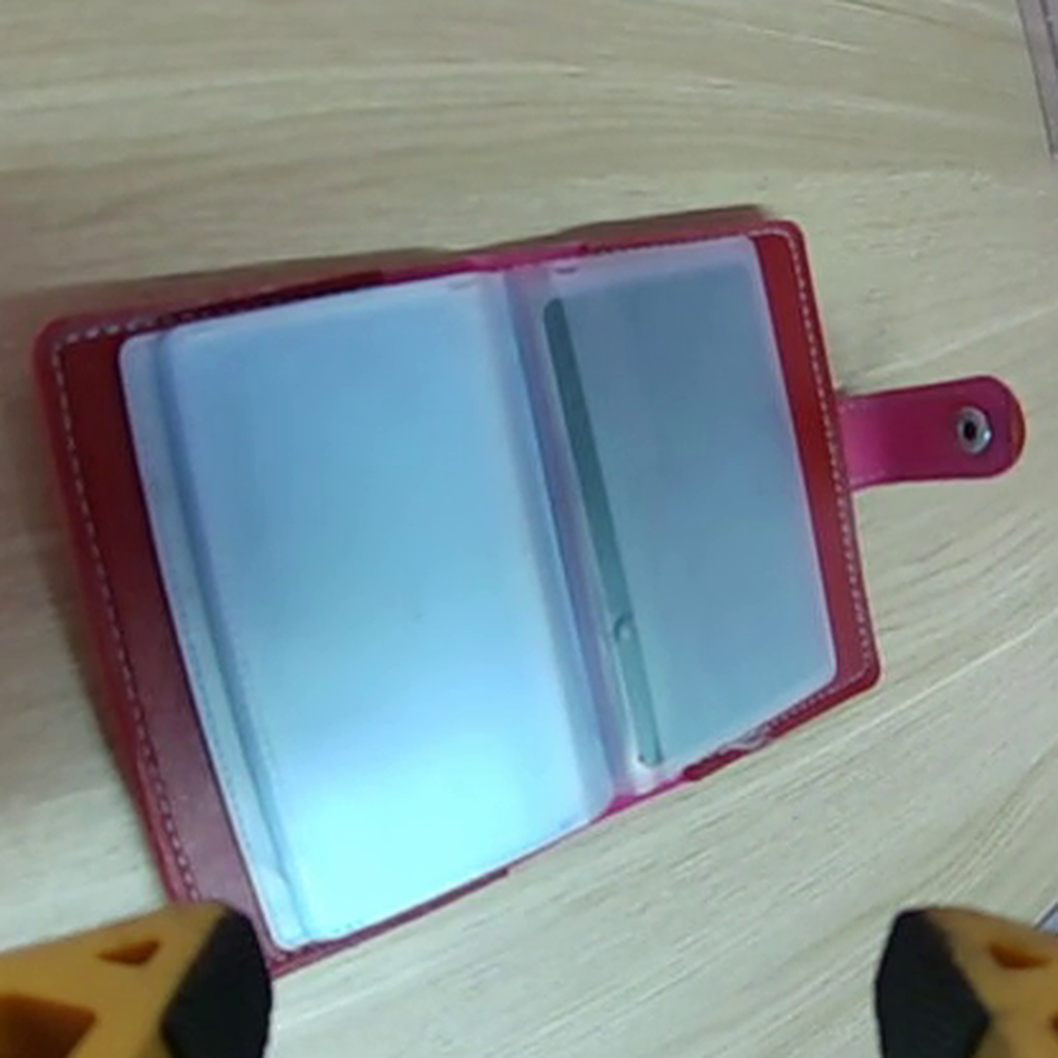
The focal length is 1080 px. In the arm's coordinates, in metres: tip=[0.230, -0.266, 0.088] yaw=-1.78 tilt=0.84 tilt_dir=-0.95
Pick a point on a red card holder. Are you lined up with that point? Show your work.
Red card holder: pixel (596, 298)
Spot straight below the gripper: (278, 805)
Offset right in the image ≈ 0.057 m
Offset up in the image ≈ 0.082 m
Image right, in the arm's axes = (cos(yaw), sin(yaw)) = (cos(-1.78), sin(-1.78)) = (-0.208, -0.978)
Image up, in the arm's axes = (-sin(yaw), cos(yaw)) = (0.978, -0.208)
Move = offset right × image right + offset up × image up = 0.057 × (-0.208, -0.978) + 0.082 × (0.978, -0.208) = (0.068, -0.073) m
Goal = tip + move = (0.230, -0.266) + (0.068, -0.073) = (0.298, -0.339) m
Length of the move = √(0.068² + (-0.073)²) = 0.100 m
Lined up (within 0.02 m)? 0.100 ≥ 0.02, so no
